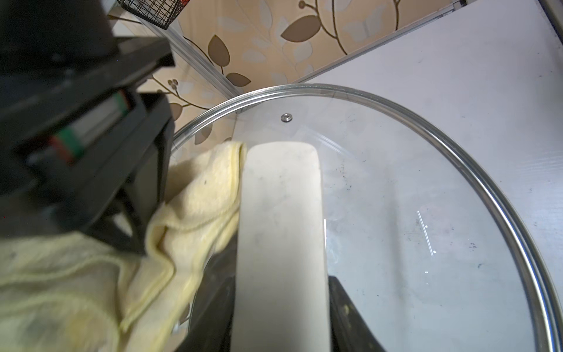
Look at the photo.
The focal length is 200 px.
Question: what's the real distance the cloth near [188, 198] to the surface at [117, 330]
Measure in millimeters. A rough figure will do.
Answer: 64 mm

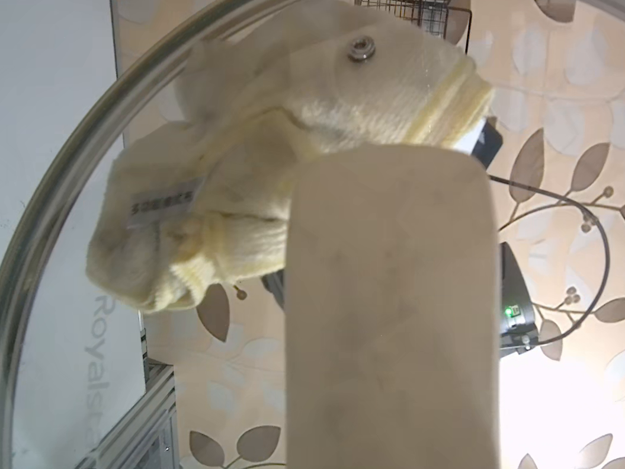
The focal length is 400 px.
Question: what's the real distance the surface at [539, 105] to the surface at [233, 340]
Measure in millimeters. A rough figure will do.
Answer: 636 mm

